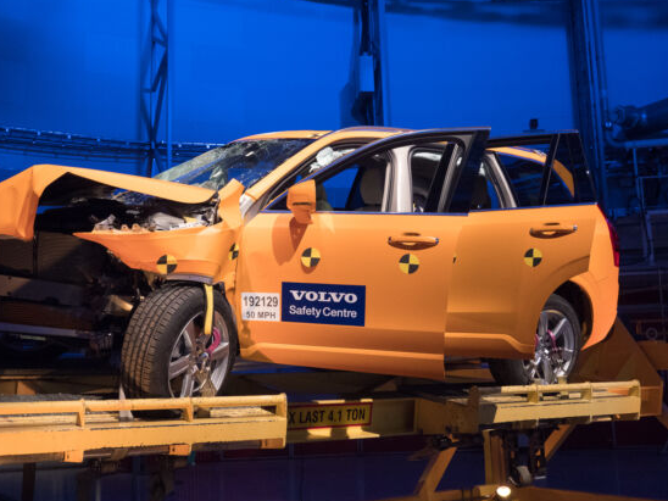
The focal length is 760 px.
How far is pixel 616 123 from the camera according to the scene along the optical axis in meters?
16.2

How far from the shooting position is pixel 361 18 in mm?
16287

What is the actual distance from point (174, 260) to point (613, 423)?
1406cm

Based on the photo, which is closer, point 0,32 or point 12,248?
point 12,248

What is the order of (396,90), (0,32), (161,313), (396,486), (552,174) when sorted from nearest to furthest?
(161,313)
(552,174)
(396,486)
(0,32)
(396,90)

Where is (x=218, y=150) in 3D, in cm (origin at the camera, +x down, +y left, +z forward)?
(-65, 75, 488)

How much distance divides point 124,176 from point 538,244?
2231 millimetres

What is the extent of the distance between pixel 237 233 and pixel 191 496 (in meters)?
8.26

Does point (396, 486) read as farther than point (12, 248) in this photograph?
Yes

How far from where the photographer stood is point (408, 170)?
4401 millimetres

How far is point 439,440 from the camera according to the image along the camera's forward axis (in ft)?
15.5

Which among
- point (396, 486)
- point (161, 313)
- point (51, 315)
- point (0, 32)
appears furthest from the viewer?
point (0, 32)

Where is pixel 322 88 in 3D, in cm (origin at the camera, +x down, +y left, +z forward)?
(-339, 25, 1591)

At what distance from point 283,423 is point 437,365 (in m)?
0.90

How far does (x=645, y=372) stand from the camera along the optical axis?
5868 mm

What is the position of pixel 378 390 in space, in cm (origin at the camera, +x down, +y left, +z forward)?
(98, -31, 535)

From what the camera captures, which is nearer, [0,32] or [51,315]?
[51,315]

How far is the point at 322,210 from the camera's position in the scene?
424cm

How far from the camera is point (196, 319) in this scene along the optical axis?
3.55m

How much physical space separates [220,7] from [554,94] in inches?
289

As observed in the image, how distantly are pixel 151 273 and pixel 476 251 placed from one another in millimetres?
1743

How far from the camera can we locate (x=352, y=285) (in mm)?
3844

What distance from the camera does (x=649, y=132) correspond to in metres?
16.2
